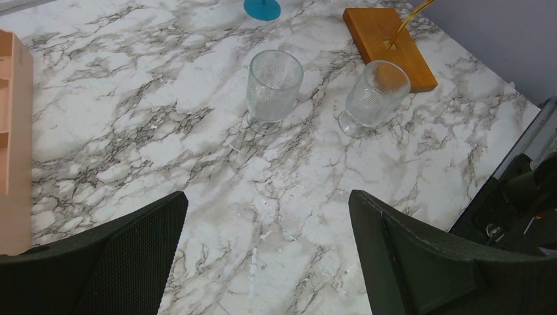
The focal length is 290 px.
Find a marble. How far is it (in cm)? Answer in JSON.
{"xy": [142, 134], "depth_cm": 40.3}
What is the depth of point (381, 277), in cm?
10.5
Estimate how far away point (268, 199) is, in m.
0.40
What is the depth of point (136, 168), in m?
0.38
